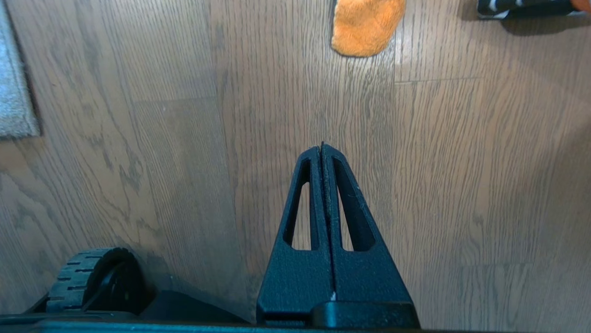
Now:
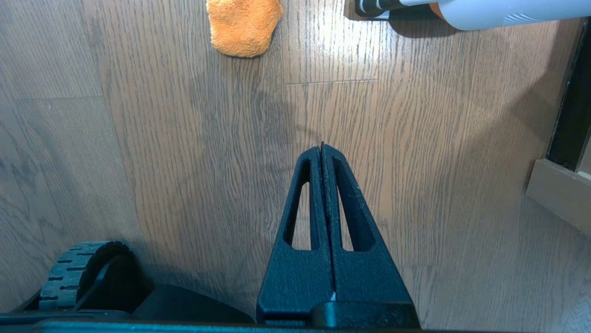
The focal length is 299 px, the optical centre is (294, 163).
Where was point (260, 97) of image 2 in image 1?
[369, 96]
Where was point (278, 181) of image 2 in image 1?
[379, 179]
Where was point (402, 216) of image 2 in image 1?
[498, 212]
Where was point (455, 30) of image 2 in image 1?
[565, 27]
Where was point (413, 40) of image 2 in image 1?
[521, 38]
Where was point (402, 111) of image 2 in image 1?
[505, 107]
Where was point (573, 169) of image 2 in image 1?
out of view
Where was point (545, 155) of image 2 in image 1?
out of view
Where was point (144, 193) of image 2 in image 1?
[245, 193]
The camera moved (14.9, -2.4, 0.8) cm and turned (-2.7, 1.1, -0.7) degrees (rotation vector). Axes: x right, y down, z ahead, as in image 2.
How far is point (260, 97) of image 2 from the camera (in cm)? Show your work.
Same point in image 1: (369, 96)
Lens distortion: small
Without the rotation = (369, 96) rotated by (2.7, -1.1, 0.7) degrees = (365, 82)
Shift in x = 365 − 260 = 105 px
Pixels from centre = 365 − 294 = 71 px
Depth = (focal length × move right − pixels from centre × move ahead) / shift = (299 × 14.9 − 71 × 0.8) / 105 = (4455.1 − 56.8) / 105 = 4398.3 / 105 = 41.9 cm
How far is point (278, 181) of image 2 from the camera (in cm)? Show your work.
Same point in image 1: (379, 179)
Lens distortion: small
Without the rotation = (379, 179) rotated by (2.7, -1.1, 0.7) degrees = (373, 166)
Shift in x = 373 − 278 = 95 px
Pixels from centre = 373 − 294 = 79 px
Depth = (focal length × move right − pixels from centre × move ahead) / shift = (299 × 14.9 − 79 × 0.8) / 95 = (4455.1 − 63.2) / 95 = 4391.9 / 95 = 46.2 cm
